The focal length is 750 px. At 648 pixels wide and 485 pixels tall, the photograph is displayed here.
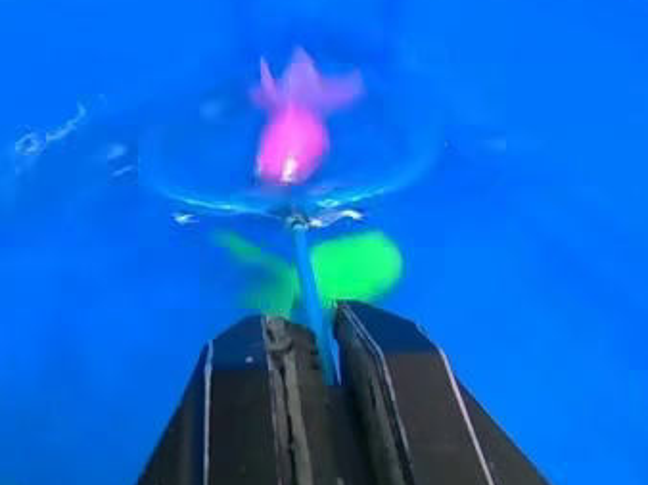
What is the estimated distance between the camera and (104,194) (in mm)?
196

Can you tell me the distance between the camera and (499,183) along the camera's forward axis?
19.2 cm

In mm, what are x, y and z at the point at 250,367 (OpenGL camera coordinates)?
(-8, -13, -75)

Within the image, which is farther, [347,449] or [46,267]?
[46,267]

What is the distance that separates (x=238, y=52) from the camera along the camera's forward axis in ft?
0.712

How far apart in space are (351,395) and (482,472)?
0.016m

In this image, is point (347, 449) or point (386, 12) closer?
point (347, 449)

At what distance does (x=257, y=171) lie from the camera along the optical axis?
19.0cm

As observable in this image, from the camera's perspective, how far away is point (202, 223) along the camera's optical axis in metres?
0.184

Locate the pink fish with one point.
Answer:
(290, 135)

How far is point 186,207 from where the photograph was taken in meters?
0.189

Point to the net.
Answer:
(305,286)

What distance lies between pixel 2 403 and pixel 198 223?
6.2 cm

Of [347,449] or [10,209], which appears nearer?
[347,449]

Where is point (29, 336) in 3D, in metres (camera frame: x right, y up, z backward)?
(-0.069, -0.022, -0.171)

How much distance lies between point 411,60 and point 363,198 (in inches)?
1.57

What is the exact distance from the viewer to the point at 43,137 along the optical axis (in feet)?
0.628

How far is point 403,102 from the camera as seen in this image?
210 millimetres
